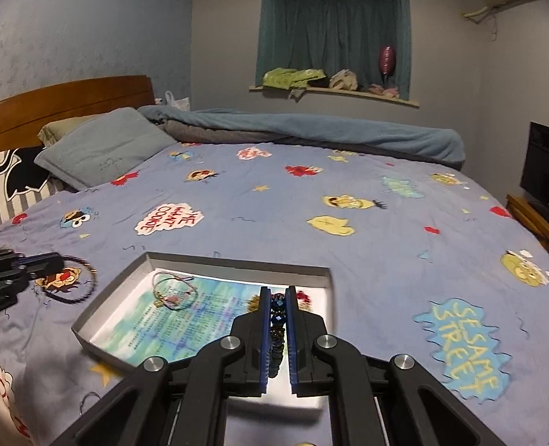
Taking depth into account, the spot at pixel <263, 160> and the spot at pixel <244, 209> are 44.3 centimeters apart.
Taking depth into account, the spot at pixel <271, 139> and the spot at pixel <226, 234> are 86.1 centimeters apart.
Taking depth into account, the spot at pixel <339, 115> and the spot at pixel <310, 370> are 238.5 centimeters apart.
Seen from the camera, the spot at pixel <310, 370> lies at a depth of 6.2 centimeters.
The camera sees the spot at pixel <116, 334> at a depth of 24.4 centimeters.
